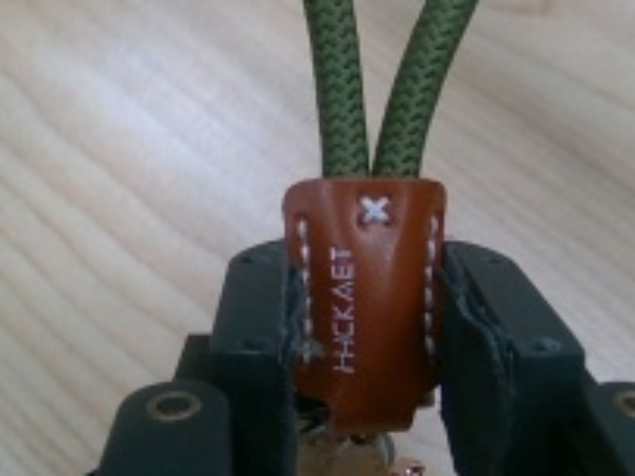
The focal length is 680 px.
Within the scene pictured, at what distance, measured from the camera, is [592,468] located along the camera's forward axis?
6.6 cm

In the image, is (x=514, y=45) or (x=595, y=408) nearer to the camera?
(x=595, y=408)

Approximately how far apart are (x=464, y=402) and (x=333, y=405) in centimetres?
1.6

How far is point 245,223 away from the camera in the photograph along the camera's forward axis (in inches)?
6.74

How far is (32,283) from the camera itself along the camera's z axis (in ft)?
0.547

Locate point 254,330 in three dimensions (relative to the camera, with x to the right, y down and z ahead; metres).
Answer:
(-0.007, 0.010, 0.075)

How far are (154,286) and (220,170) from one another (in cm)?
3.4

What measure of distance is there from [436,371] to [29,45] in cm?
15.0

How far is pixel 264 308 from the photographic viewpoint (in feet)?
0.258

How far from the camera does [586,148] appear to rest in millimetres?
178

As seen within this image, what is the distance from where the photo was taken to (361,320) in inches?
3.30

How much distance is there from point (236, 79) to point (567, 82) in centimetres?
8.8

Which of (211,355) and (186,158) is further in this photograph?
(186,158)

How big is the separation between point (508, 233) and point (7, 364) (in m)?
0.127

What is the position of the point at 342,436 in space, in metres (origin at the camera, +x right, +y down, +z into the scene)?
(0.003, 0.026, 0.089)

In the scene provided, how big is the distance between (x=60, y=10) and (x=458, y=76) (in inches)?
4.30

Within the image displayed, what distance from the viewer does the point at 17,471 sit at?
155 mm

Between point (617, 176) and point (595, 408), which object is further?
point (617, 176)

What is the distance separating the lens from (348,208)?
82 mm

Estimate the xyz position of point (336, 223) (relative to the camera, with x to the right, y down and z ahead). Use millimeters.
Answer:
(2, -2, 82)

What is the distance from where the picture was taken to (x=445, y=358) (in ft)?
0.285
